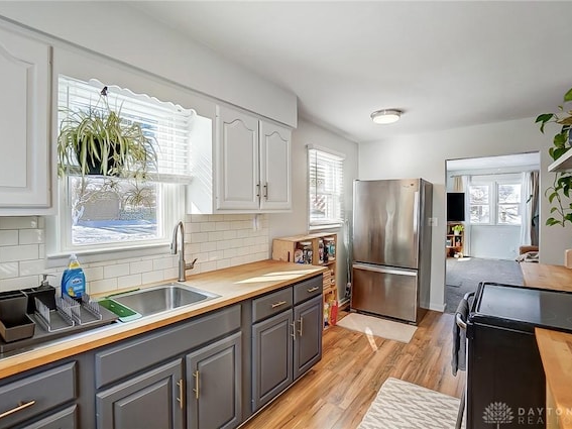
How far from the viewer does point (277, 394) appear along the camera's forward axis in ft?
7.02

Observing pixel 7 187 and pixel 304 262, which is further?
pixel 304 262

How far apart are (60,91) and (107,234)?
2.71 feet

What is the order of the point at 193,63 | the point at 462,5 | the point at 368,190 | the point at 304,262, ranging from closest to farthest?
1. the point at 462,5
2. the point at 193,63
3. the point at 304,262
4. the point at 368,190

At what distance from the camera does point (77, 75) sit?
1398 millimetres

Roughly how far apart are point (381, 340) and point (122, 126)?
3161 mm

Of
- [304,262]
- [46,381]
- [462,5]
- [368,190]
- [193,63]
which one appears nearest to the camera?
[46,381]

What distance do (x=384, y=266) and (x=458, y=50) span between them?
8.46 ft

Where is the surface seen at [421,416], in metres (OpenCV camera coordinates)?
(0.93, 1.39, 2.12)

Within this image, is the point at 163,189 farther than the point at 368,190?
No

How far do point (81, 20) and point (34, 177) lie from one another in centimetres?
78

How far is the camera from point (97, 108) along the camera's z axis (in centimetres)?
167

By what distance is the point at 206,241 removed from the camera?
2352 millimetres

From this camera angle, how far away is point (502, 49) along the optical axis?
6.85 feet

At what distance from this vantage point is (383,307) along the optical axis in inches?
155

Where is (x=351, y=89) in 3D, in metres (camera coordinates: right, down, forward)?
(0.58, -1.12, 2.73)

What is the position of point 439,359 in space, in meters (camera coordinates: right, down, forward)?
(1.44, 1.37, 2.92)

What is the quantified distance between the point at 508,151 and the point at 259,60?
3279 mm

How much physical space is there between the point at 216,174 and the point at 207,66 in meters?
0.72

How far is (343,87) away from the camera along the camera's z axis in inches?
106

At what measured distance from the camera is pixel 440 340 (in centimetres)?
333

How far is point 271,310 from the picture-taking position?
6.75 feet

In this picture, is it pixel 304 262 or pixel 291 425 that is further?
pixel 304 262
